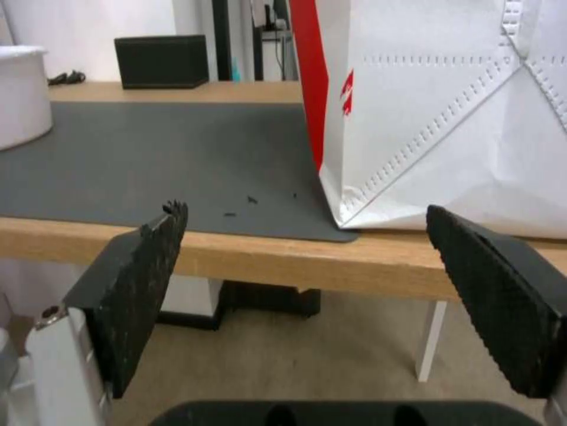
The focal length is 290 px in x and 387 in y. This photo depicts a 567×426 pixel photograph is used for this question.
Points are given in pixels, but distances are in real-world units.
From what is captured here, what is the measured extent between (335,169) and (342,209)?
2.6 centimetres

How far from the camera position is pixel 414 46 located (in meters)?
0.195

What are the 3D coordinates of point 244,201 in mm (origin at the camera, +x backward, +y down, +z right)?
(-305, -10, -42)

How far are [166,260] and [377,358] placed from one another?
1.208m

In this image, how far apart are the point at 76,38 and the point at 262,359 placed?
1.054m

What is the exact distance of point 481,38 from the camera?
188 mm

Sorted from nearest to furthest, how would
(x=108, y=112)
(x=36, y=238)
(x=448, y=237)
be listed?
1. (x=448, y=237)
2. (x=36, y=238)
3. (x=108, y=112)

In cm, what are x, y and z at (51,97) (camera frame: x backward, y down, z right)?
(-72.0, -22.1, -59.0)

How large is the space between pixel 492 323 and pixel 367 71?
15.7 centimetres

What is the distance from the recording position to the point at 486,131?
0.204 metres

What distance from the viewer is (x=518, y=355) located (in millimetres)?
77

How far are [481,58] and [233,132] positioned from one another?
0.363 m

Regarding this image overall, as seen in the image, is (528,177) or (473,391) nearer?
(528,177)

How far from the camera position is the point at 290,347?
1199mm

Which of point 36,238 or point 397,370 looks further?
point 397,370

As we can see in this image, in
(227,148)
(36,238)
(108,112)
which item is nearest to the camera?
(36,238)

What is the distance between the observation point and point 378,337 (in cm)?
122.2

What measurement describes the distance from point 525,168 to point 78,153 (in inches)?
21.15

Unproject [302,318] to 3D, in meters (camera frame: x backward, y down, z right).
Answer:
(-1.311, 0.360, 0.082)

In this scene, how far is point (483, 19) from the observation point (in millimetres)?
185

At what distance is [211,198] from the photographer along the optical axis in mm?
312

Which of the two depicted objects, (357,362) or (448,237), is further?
(357,362)

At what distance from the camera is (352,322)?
1288 millimetres
